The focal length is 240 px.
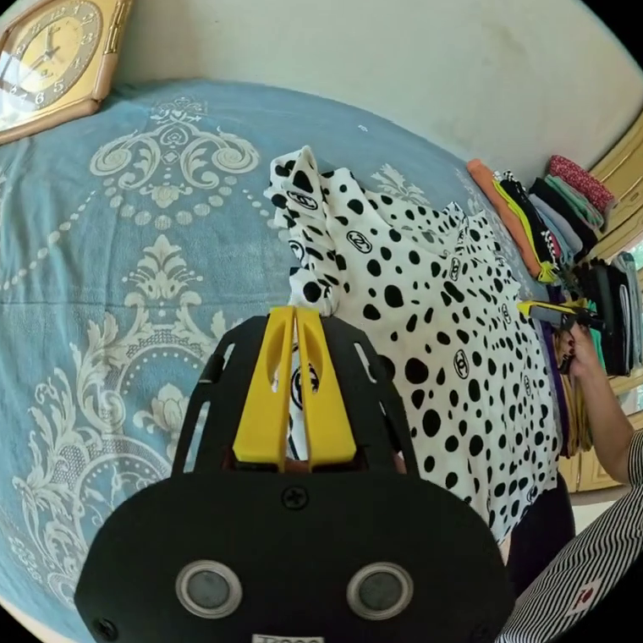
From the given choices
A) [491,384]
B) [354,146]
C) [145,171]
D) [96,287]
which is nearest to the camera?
[96,287]

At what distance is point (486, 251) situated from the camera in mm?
517

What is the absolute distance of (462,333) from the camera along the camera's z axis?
362 millimetres

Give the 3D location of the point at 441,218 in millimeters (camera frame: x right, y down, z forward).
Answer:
(275, -228, 475)

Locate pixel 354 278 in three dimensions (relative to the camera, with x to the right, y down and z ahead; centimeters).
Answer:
(4.2, -5.5, 30.3)

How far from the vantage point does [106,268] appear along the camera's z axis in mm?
192

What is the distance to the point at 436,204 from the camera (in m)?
0.501

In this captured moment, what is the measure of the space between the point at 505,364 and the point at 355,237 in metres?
0.387

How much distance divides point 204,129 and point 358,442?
19.90 inches

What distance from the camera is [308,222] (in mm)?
290

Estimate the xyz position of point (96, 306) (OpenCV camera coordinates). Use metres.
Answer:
(-0.232, -0.015, 0.177)

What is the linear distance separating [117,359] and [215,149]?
13.79 inches

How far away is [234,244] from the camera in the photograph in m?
0.265

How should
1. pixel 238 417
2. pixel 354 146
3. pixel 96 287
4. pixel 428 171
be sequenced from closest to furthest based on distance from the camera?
1. pixel 238 417
2. pixel 96 287
3. pixel 354 146
4. pixel 428 171

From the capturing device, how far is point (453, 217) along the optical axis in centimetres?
50.5

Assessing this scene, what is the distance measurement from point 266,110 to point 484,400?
0.715 metres

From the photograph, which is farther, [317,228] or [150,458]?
[317,228]

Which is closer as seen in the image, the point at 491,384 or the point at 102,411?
the point at 102,411

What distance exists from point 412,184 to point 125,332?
2.010ft

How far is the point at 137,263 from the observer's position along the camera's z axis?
210 mm

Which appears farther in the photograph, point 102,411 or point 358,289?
point 358,289

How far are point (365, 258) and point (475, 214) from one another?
0.551 m

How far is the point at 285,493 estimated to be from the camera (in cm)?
4.8
